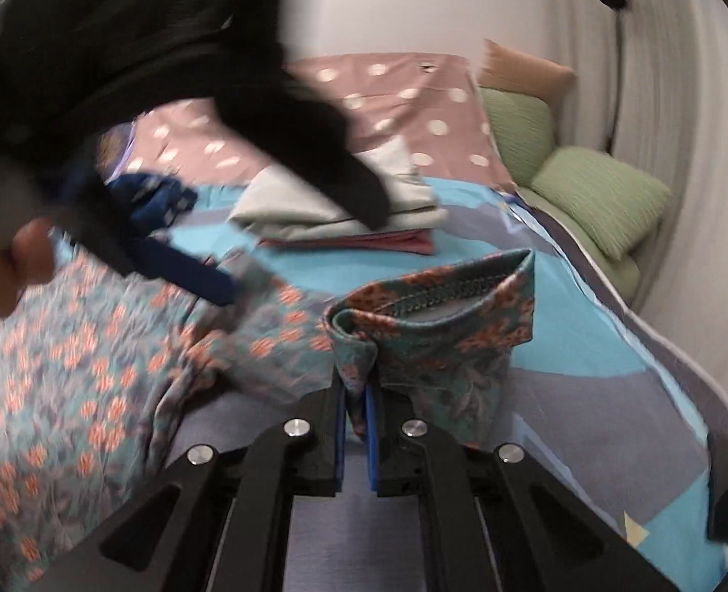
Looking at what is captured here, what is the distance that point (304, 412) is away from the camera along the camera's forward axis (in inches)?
3.45

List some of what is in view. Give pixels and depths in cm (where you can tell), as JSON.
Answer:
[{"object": "floral garment", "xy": [72, 372]}, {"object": "bed", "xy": [580, 321], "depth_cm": 32.3}, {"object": "sleeve cuff", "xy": [433, 331]}]

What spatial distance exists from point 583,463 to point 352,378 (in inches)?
7.05

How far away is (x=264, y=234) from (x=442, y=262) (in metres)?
0.194

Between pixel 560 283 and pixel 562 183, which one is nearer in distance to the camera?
pixel 560 283

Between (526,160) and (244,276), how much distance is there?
118.2 cm

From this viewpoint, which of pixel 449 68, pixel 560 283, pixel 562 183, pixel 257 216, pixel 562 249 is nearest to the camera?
pixel 257 216

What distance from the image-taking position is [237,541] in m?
0.040

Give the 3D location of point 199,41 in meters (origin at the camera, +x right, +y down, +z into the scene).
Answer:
(-0.031, -0.049, 0.039)

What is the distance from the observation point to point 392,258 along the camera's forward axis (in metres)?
0.323

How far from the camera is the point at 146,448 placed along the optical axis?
12.9 cm

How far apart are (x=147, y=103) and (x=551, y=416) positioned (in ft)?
0.865

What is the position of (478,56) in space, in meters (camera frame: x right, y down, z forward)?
(0.517, -1.048, 1.007)

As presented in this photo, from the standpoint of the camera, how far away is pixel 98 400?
0.485ft

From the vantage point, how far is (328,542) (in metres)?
0.106

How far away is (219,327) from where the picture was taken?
20.7 centimetres

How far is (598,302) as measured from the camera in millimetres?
392

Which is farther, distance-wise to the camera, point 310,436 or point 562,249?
point 562,249
